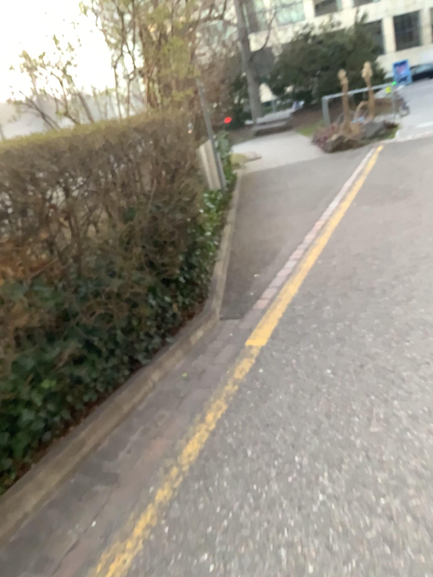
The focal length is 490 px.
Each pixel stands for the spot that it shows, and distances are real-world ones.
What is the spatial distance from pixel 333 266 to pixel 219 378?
5.93 ft

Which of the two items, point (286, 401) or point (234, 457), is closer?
point (234, 457)

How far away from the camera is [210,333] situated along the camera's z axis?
338cm

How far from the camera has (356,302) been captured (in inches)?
132

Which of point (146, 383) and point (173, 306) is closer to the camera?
point (146, 383)

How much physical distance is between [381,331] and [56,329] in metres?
1.82

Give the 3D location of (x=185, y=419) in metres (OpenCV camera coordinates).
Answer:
(-0.16, 0.71, 2.51)

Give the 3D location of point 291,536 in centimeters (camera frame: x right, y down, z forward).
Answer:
(26, 87, 167)

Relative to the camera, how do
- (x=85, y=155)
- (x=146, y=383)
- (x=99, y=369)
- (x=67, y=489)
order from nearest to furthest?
(x=67, y=489)
(x=85, y=155)
(x=99, y=369)
(x=146, y=383)

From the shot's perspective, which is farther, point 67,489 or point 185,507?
point 67,489

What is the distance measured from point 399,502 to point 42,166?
1960mm

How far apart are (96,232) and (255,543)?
1563mm

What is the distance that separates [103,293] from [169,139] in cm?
115

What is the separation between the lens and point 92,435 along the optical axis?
2.39 metres

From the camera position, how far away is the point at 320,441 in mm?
2094

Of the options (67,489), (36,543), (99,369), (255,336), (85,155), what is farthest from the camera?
(255,336)

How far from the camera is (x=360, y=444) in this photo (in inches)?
79.4

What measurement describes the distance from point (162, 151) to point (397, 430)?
2.08 metres

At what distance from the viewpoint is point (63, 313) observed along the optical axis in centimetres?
231

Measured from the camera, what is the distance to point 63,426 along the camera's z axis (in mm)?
2379

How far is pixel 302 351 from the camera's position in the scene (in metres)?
2.88

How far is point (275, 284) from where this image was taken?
4062mm

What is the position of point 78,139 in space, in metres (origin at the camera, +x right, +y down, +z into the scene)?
(-0.66, -0.69, 2.35)
